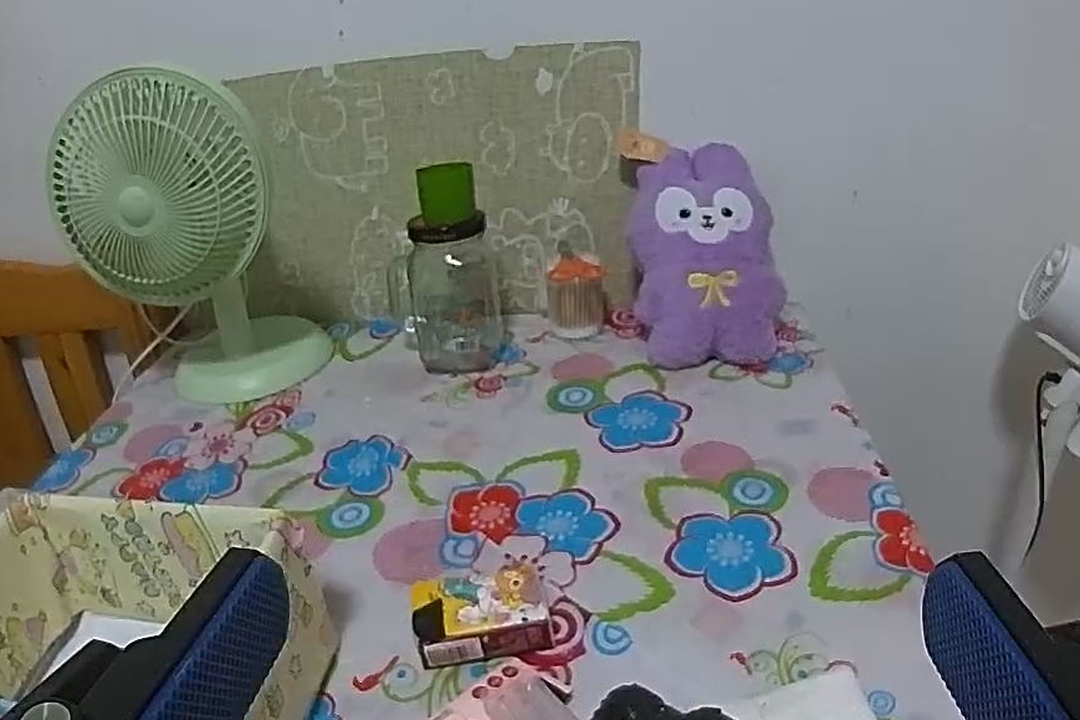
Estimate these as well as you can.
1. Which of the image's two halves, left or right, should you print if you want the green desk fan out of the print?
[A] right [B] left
A
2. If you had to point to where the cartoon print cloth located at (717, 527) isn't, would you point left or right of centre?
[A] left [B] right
A
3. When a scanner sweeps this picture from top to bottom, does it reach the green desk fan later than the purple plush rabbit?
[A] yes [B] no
B
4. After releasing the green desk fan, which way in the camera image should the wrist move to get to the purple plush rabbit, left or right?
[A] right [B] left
A
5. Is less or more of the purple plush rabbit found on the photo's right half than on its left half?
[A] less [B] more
B
